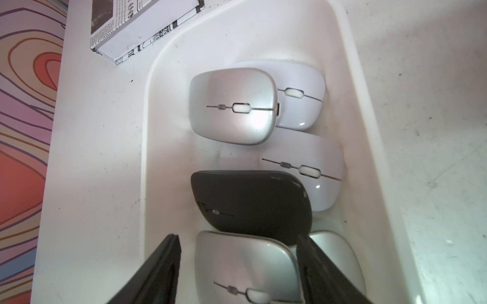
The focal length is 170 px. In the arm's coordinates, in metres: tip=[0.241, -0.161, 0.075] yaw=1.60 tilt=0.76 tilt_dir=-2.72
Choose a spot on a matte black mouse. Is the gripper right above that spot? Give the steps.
Matte black mouse: at (249, 203)
Where the gripper would land: (255, 236)
Offset right in the picture ≈ -0.004 m
Offset up in the picture ≈ 0.020 m
Picture right, in the arm's axes = (cos(yaw), sin(yaw)) = (cos(1.60), sin(1.60)) = (-0.029, 1.000)
Picture up, in the arm's axes = (-sin(yaw), cos(yaw)) = (-1.000, -0.029)
Move = offset right × picture right + offset up × picture up = -0.004 × (-0.029, 1.000) + 0.020 × (-1.000, -0.029) = (-0.020, -0.005) m
Target = tip + move = (0.241, -0.161) + (-0.020, -0.005) = (0.221, -0.166) m
Distance to move = √((-0.020)² + (-0.005)²) = 0.021 m
Lined up (within 0.02 m)? 0.021 ≥ 0.02, so no
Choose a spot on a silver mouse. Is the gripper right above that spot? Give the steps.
Silver mouse: at (244, 266)
Where the gripper would land: (255, 236)
Offset right in the picture ≈ -0.008 m
Offset up in the picture ≈ -0.018 m
Picture right, in the arm's axes = (cos(yaw), sin(yaw)) = (cos(1.60), sin(1.60)) = (-0.029, 1.000)
Picture up, in the arm's axes = (-sin(yaw), cos(yaw)) = (-1.000, -0.029)
Move = offset right × picture right + offset up × picture up = -0.008 × (-0.029, 1.000) + (-0.018) × (-1.000, -0.029) = (0.018, -0.007) m
Target = tip + move = (0.241, -0.161) + (0.018, -0.007) = (0.259, -0.168) m
Distance to move = √(0.018² + (-0.007)²) = 0.019 m
Lined up (within 0.02 m)? 0.019 < 0.02, so yes
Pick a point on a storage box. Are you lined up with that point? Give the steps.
Storage box: at (147, 158)
Where the gripper would land: (255, 236)
Offset right in the picture ≈ -0.086 m
Offset up in the picture ≈ 0.053 m
Picture right, in the arm's axes = (cos(yaw), sin(yaw)) = (cos(1.60), sin(1.60)) = (-0.029, 1.000)
Picture up, in the arm's axes = (-sin(yaw), cos(yaw)) = (-1.000, -0.029)
Move = offset right × picture right + offset up × picture up = -0.086 × (-0.029, 1.000) + 0.053 × (-1.000, -0.029) = (-0.051, -0.088) m
Target = tip + move = (0.241, -0.161) + (-0.051, -0.088) = (0.190, -0.249) m
Distance to move = √((-0.051)² + (-0.088)²) = 0.102 m
Lined up (within 0.02 m)? 0.102 ≥ 0.02, so no
